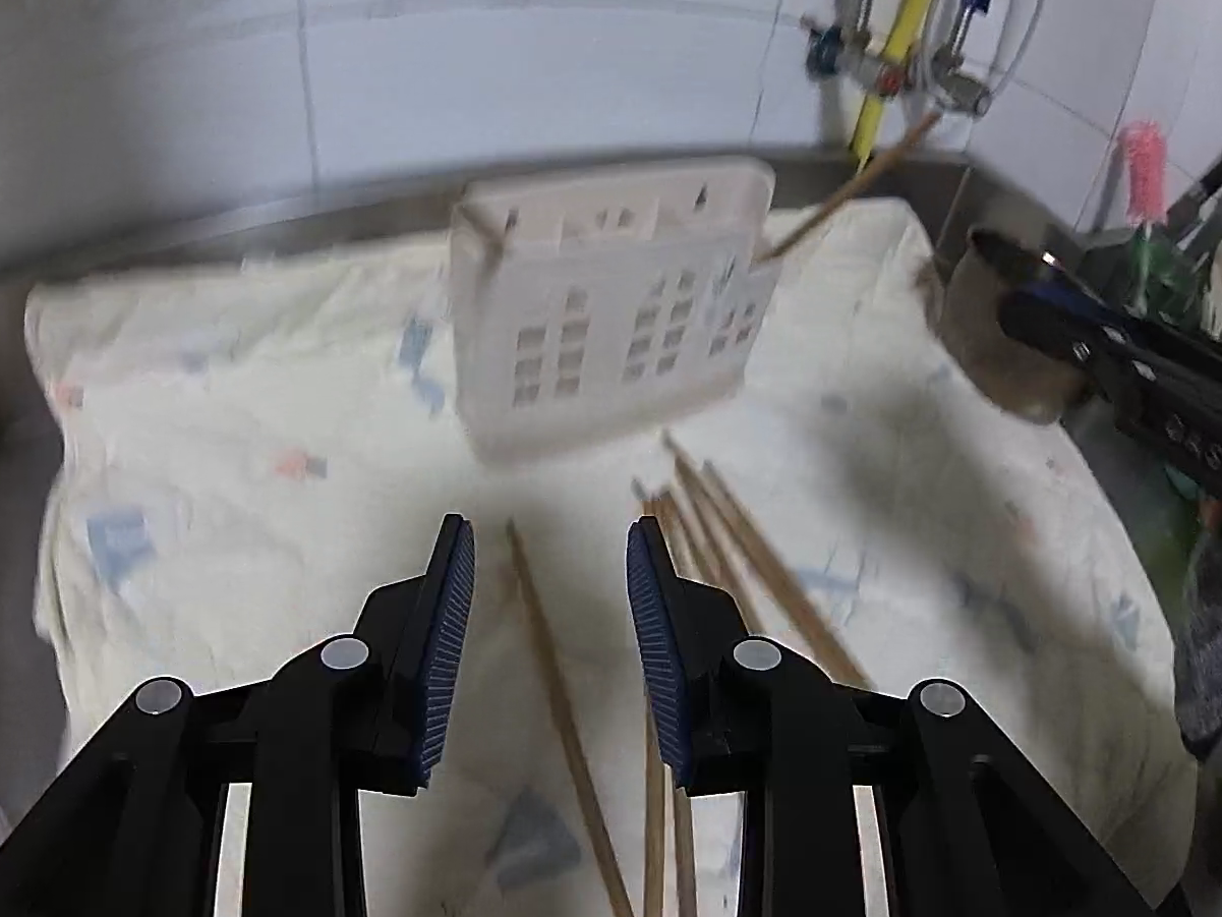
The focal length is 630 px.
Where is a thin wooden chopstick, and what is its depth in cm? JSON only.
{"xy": [546, 658], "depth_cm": 27.5}
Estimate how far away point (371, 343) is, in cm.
39.7
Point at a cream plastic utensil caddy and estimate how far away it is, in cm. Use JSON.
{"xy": [608, 295], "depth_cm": 29.6}
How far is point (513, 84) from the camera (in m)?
0.370
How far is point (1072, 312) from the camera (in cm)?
15.8
